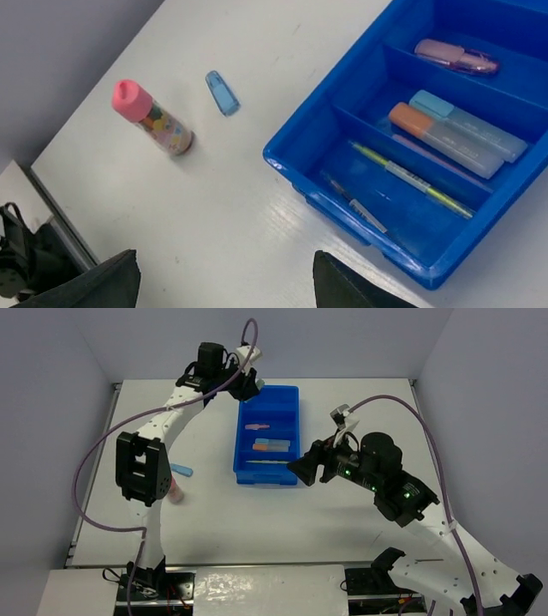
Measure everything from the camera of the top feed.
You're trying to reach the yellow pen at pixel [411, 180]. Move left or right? The answer is right.
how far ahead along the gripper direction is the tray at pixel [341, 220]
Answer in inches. I'd say 5.2 in.
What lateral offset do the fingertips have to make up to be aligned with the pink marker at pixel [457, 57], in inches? That's 9.1 in to the right.
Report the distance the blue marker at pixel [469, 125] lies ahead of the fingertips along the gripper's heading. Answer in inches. 8.8 in more.
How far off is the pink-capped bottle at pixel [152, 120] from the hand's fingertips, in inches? Estimated at 14.7 in.
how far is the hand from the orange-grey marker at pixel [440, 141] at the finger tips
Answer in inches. 12.5 in in a straight line.
